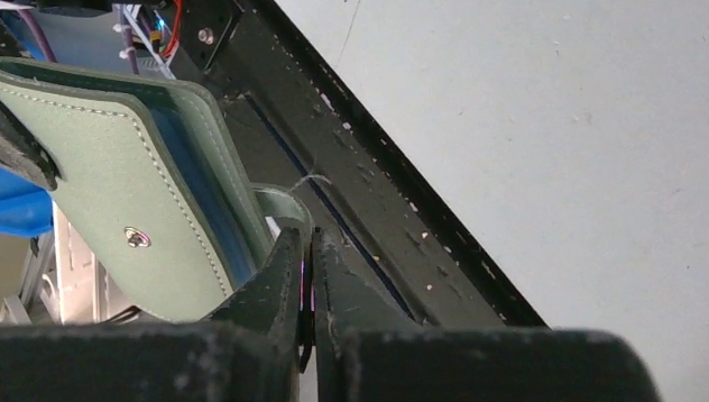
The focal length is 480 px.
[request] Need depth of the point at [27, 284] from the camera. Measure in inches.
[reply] It's 32 inches away.
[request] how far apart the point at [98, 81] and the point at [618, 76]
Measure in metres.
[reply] That's roughly 0.25 metres.
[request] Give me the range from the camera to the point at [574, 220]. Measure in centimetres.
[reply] I'd say 29 centimetres.
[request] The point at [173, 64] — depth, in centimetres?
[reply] Roughly 44 centimetres from the viewpoint.
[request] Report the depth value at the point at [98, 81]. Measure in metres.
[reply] Estimated at 0.11 metres.
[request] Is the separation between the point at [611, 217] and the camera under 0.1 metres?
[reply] Nope
